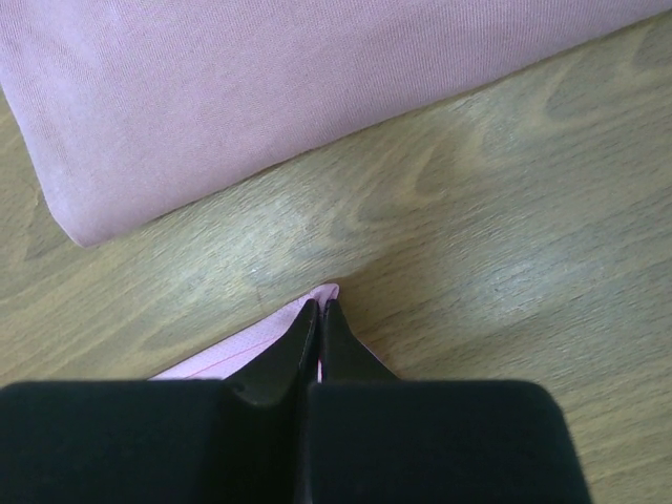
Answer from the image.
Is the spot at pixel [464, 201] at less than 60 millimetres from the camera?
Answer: no
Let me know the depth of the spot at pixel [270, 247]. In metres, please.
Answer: Relative to the camera, the spot at pixel [270, 247] sits at a depth of 0.152 metres.
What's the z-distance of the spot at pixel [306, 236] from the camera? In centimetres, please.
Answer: The distance between the lens and the spot at pixel [306, 236] is 14.8 centimetres.
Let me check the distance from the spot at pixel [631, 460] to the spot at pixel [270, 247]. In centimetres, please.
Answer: The real-world distance between the spot at pixel [631, 460] and the spot at pixel [270, 247] is approximately 14.9 centimetres.
